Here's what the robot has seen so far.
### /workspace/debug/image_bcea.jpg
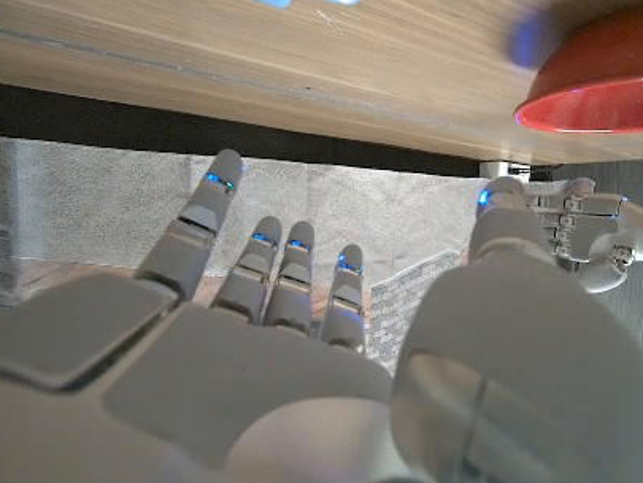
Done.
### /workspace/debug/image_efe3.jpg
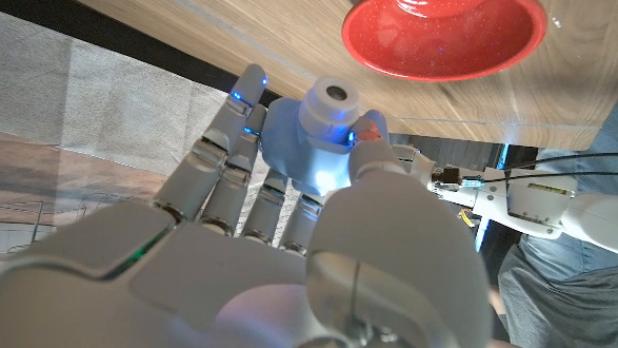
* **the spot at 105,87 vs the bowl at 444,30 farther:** The spot at 105,87
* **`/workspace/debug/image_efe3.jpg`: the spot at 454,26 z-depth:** 264 mm
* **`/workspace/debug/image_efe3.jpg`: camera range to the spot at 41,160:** 414 mm
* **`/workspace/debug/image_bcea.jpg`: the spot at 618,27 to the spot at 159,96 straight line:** 550 mm
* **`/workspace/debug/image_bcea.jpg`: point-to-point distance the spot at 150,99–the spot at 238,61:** 258 mm
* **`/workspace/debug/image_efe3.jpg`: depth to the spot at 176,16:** 407 mm
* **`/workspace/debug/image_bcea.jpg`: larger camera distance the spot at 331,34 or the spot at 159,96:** The spot at 159,96
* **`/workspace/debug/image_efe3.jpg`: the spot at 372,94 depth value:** 567 mm
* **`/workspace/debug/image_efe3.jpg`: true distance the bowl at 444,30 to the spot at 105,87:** 599 mm
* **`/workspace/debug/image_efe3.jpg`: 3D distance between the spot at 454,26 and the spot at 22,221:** 750 mm
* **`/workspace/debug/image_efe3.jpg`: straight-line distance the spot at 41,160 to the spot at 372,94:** 690 mm
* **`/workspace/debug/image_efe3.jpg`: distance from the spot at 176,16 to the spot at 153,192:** 365 mm
